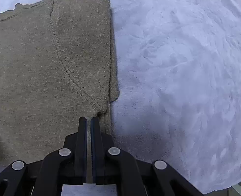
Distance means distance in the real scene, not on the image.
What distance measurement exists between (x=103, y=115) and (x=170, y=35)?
144 millimetres

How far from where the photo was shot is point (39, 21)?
176mm

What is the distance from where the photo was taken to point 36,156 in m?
0.17

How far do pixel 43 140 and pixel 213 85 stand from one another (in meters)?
0.24

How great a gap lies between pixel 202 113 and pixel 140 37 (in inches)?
5.39

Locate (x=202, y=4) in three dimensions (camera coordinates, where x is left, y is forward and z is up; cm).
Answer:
(-15.0, 19.3, 14.8)

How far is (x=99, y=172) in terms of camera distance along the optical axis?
2.73 inches

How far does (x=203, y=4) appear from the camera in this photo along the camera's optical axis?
0.632 feet

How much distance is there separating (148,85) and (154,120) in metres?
0.04

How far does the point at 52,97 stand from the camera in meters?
0.17

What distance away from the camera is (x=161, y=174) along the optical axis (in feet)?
0.22

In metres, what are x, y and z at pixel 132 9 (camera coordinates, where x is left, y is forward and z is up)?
(-0.024, 0.201, 0.133)

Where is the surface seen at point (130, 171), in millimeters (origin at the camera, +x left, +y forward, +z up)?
(-7, 67, -36)

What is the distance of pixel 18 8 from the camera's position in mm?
195

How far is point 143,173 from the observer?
73mm

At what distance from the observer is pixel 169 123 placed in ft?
0.62

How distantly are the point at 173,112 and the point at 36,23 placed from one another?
23.0 cm

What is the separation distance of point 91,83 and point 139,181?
0.13 m
